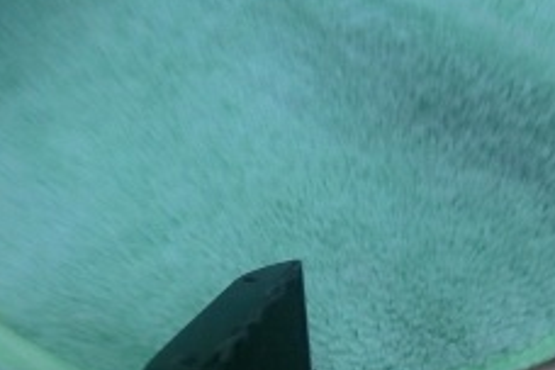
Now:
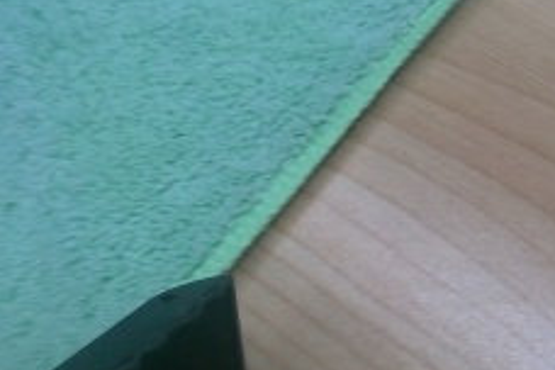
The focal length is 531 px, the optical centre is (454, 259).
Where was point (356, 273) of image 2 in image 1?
out of view
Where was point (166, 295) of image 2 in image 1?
on the gripper
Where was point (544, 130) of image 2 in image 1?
out of view
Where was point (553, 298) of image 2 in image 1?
out of view
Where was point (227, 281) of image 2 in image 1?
on the gripper
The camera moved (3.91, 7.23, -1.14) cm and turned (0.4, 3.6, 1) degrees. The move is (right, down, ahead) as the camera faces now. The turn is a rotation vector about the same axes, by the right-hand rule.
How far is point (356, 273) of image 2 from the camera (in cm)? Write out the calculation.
Match in image 1: out of view, so can't triangulate
Depth by eye ≈ 10.8 cm
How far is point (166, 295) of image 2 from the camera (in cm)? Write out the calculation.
Match in image 1: it moves with the camera, so can't triangulate
Depth by eye ≈ 7.5 cm
